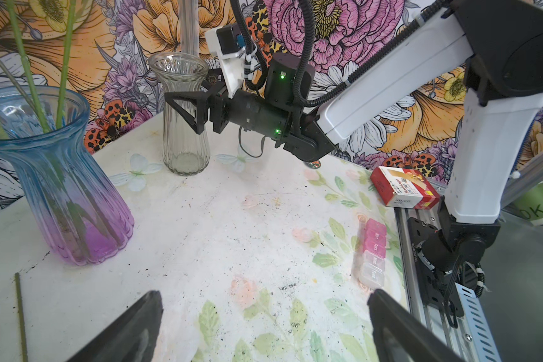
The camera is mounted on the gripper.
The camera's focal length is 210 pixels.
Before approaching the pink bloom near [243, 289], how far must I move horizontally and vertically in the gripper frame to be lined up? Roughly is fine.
Left: 3cm, then down: 21cm
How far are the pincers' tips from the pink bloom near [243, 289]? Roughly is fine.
28cm
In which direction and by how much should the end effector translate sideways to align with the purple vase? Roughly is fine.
Left: 23cm
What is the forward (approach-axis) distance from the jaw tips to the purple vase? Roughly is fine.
17cm
